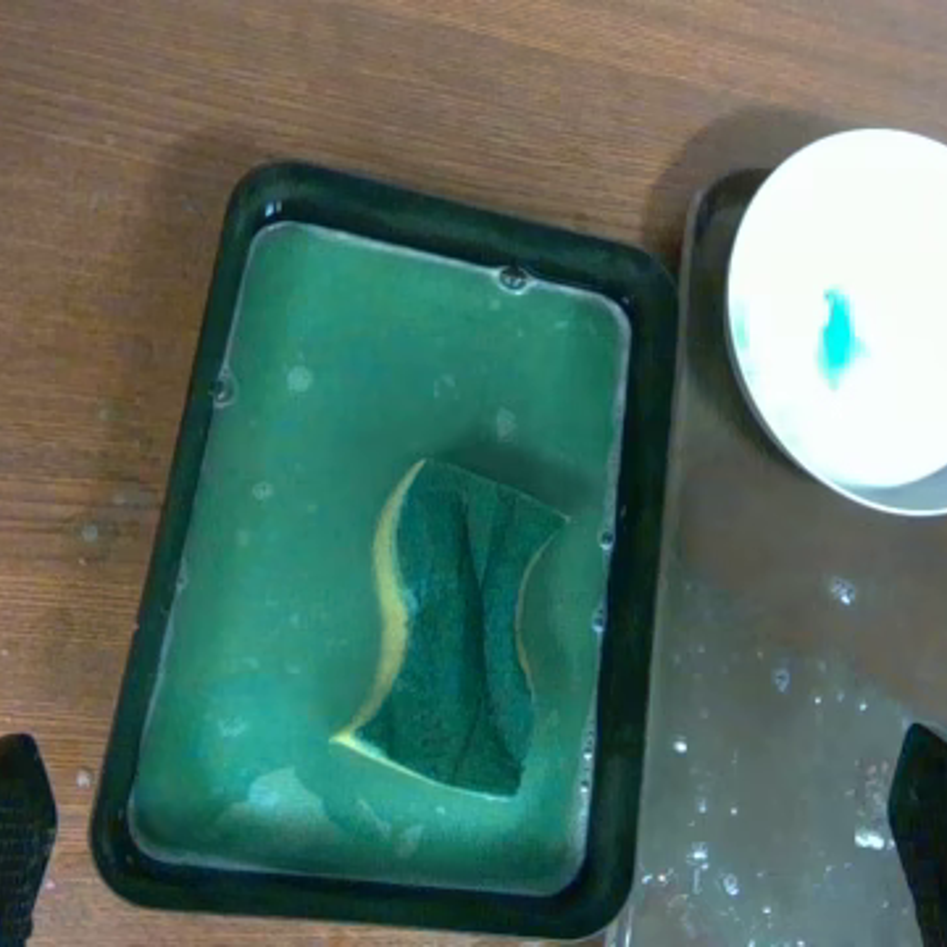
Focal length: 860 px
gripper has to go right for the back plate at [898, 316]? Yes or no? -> Yes
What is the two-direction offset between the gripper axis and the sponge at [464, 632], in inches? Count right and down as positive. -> [-0.2, +5.0]
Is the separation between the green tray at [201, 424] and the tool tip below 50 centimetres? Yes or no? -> Yes
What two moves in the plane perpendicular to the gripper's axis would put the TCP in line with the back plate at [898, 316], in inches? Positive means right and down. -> [+8.5, +1.9]
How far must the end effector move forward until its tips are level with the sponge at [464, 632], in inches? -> 7.7
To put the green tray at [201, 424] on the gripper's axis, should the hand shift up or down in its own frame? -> down
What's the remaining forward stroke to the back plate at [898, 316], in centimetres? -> 36.0
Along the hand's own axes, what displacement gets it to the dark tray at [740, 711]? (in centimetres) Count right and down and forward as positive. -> [+11.3, +18.3, +21.7]
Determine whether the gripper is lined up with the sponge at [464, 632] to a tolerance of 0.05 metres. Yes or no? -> No
